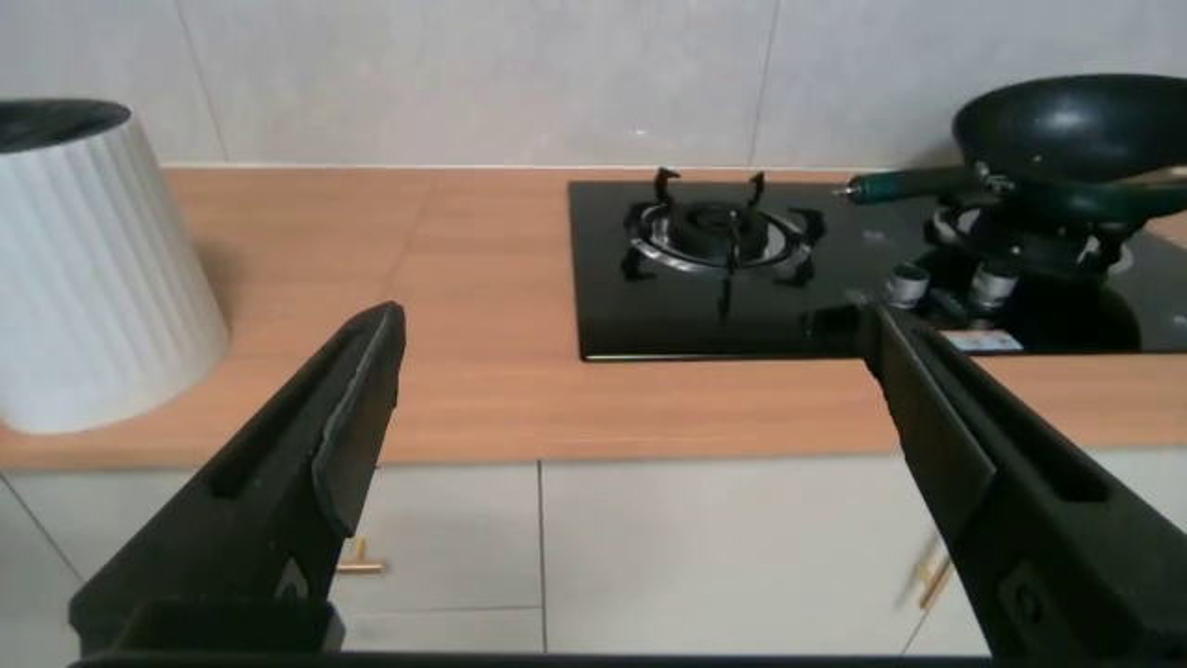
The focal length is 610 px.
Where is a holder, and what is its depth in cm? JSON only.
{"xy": [93, 260], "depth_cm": 39.9}
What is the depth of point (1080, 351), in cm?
56.5
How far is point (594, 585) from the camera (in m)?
0.638
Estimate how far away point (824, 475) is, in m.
0.551
